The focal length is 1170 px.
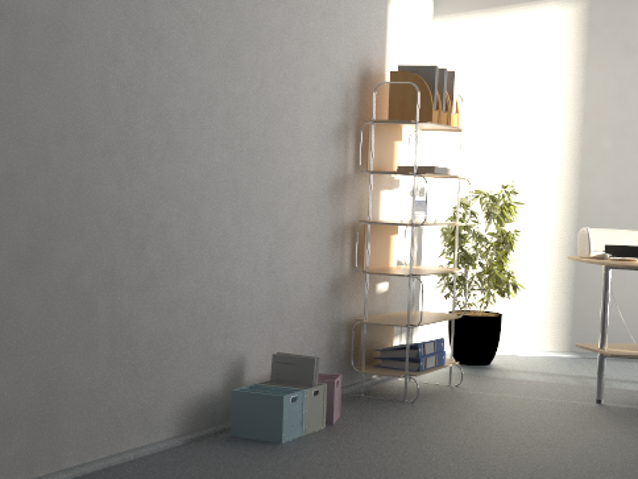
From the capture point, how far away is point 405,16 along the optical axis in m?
6.37

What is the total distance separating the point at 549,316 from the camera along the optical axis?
24.7 feet

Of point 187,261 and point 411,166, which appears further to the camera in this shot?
point 411,166

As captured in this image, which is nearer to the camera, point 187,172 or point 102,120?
point 102,120

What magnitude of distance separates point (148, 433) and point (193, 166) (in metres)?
1.05

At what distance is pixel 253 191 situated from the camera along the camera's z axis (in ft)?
16.8

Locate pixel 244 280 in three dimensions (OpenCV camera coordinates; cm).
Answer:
(-32, 18, 509)

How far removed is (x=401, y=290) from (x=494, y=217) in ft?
2.68

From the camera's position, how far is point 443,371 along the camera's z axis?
266 inches

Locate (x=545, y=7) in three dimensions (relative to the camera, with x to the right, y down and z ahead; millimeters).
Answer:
(1452, -1492, 7457)

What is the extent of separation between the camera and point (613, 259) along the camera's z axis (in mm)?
5849

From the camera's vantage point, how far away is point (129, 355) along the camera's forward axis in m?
4.43

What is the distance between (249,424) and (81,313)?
3.22 ft

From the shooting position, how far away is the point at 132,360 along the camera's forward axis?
444 centimetres

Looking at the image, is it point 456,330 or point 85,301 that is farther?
point 456,330

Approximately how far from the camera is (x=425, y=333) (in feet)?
24.8

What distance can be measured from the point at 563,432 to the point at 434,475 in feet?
3.49

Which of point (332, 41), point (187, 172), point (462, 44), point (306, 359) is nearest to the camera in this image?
point (187, 172)

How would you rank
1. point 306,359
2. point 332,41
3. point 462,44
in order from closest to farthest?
point 306,359 < point 332,41 < point 462,44

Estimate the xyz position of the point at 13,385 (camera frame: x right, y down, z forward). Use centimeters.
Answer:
(-98, 48, 391)

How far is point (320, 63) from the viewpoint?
18.3ft

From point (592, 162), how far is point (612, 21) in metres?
0.92

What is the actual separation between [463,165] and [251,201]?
2.72 metres
